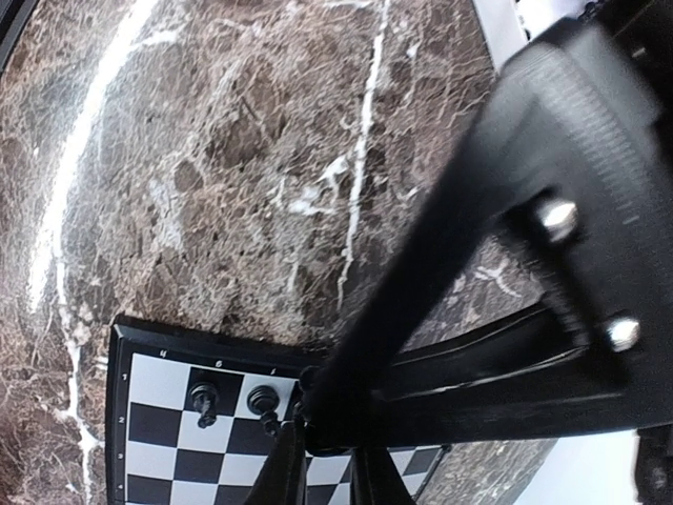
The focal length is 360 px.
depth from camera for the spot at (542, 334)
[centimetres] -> 6.8 cm
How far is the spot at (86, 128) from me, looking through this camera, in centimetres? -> 15.0 cm
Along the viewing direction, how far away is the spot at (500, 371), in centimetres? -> 6.5 cm
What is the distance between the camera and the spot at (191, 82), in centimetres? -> 16.5 cm
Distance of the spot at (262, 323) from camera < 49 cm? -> yes
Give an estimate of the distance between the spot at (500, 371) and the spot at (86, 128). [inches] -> 7.9 in
